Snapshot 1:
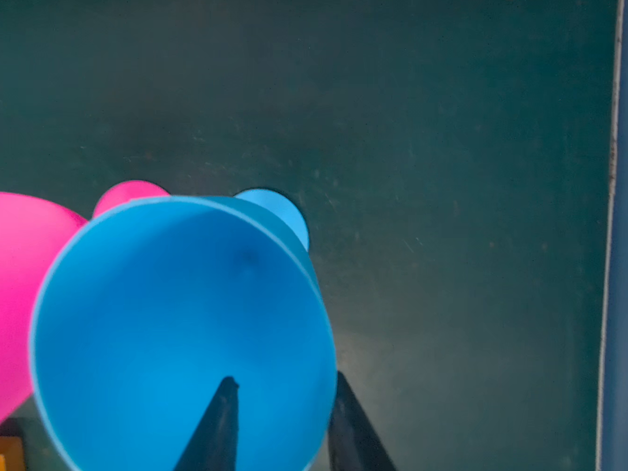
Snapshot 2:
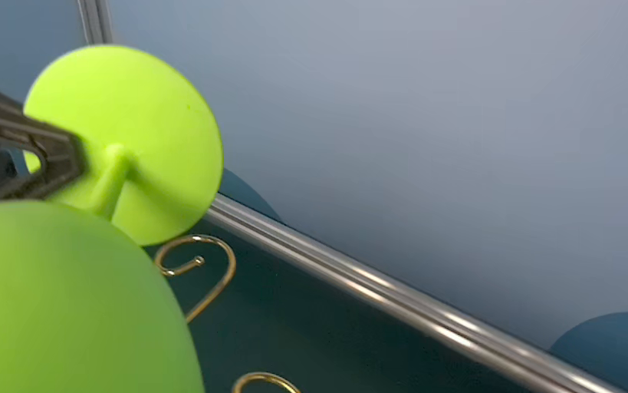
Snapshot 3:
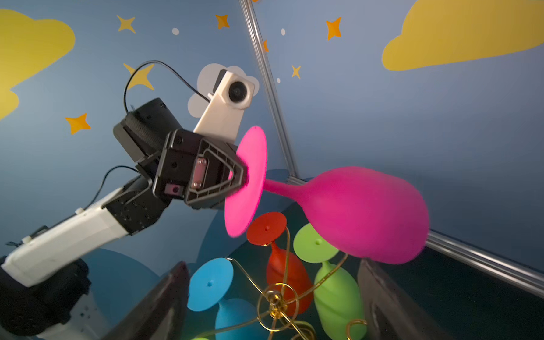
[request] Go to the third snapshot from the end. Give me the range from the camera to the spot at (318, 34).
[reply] The spot at (318, 34) lies at roughly 0.216 m from the camera.
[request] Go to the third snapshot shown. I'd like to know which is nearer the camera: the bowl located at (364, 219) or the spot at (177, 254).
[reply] Weighing the bowl located at (364, 219) against the spot at (177, 254) for camera distance, the nearer is the bowl located at (364, 219).
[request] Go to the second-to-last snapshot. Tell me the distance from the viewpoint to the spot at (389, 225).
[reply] In camera coordinates, the spot at (389, 225) has a depth of 0.712 m.
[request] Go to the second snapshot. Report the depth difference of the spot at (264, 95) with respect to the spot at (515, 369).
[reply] Relative to the camera, the spot at (264, 95) is deeper than the spot at (515, 369) by 0.097 m.
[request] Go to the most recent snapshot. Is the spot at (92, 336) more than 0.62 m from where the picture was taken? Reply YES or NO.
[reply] NO
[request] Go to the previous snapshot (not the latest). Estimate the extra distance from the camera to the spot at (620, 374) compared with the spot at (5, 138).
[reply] Subtracting the depth of the spot at (5, 138) from that of the spot at (620, 374) gives 0.441 m.
